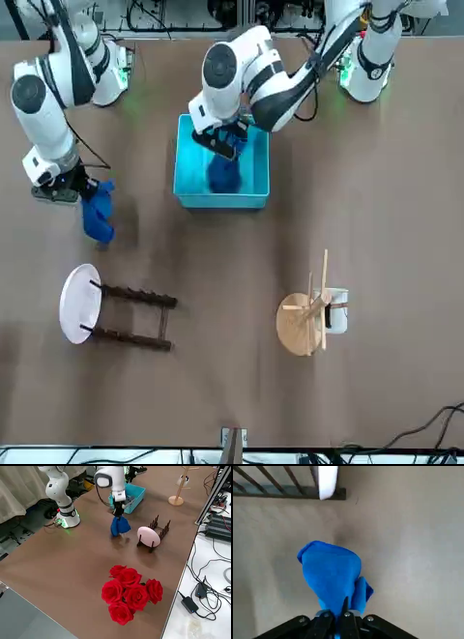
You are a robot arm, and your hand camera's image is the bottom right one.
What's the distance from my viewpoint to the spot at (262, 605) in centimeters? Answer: 31.9
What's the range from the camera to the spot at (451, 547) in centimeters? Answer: 35.3
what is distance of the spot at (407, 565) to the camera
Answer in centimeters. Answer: 34.4
